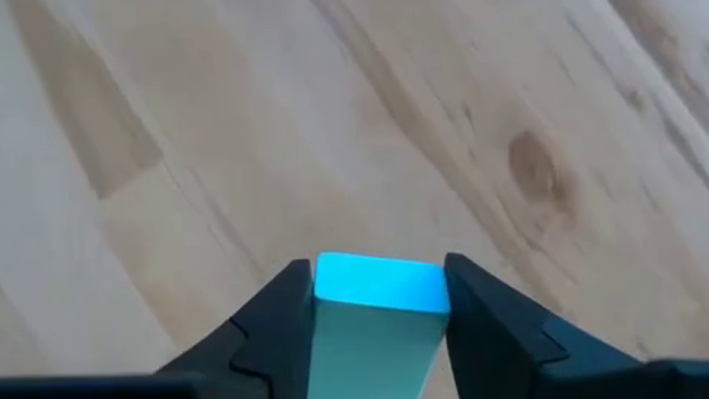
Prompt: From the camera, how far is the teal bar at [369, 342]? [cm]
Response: Approx. 10.2cm

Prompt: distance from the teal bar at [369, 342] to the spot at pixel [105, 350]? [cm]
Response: Approx. 13.2cm

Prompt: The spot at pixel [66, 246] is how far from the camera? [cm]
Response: Approx. 18.3cm

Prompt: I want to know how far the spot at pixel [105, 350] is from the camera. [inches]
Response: Approx. 7.1in

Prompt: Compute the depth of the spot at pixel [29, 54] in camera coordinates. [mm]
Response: Approx. 186mm

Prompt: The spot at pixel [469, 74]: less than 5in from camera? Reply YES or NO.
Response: NO

